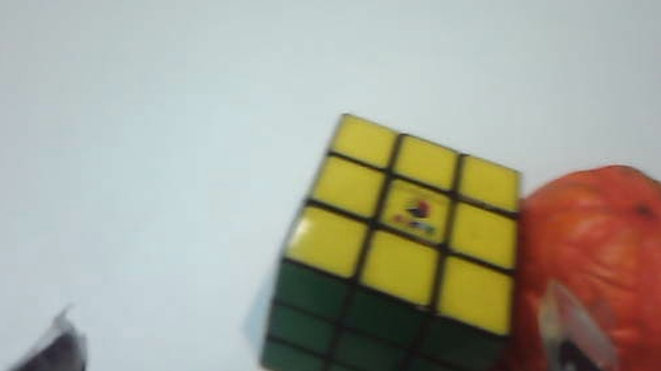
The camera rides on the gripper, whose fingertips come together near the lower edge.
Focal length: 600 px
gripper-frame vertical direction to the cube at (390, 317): Down.
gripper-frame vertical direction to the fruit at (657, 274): Down.
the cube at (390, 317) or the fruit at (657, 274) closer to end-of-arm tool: The cube.
